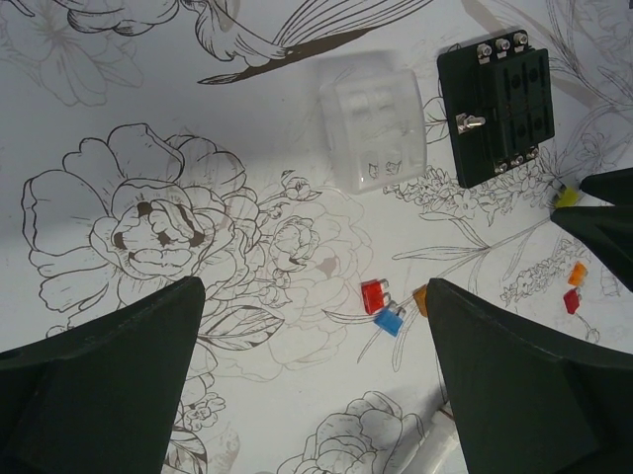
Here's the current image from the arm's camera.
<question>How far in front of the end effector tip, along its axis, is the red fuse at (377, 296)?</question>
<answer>4.7 centimeters</answer>
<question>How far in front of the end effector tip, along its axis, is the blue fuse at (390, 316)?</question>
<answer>4.1 centimeters</answer>
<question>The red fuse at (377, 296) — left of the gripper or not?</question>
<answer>no</answer>
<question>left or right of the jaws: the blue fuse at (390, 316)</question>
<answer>right</answer>
